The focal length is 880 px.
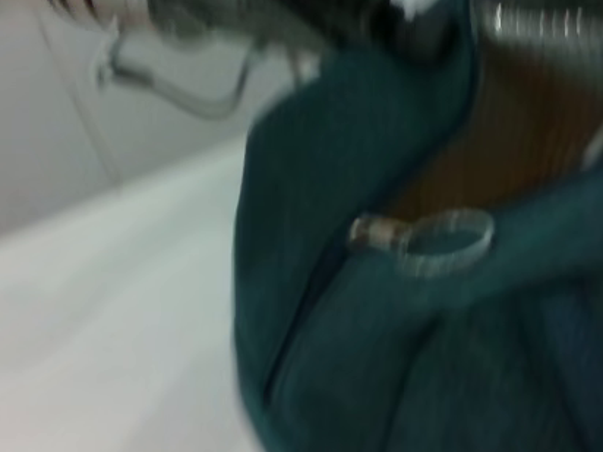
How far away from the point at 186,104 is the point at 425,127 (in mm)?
1163

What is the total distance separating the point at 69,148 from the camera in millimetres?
1423

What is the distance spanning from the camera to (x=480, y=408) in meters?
0.258

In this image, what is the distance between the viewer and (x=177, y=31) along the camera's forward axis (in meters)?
0.393

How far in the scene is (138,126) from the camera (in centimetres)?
142.7

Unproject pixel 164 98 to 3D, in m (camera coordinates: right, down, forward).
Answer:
(-0.219, -0.204, 1.417)

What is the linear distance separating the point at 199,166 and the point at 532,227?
0.536m

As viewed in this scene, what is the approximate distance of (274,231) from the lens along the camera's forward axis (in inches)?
11.91

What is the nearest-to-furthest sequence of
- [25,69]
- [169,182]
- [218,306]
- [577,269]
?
[577,269] → [218,306] → [169,182] → [25,69]

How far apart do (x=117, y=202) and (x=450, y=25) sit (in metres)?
0.488

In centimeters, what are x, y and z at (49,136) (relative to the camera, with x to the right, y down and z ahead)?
(-39.7, -14.1, 140.6)

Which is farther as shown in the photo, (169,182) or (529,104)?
(169,182)

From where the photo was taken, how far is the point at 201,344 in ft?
1.763

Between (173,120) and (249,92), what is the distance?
131mm

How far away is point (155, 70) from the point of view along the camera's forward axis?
1392 mm

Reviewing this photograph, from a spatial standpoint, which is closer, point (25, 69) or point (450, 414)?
point (450, 414)

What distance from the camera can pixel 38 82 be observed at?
4.463 feet

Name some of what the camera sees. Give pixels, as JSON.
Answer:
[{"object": "ring", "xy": [442, 243]}]
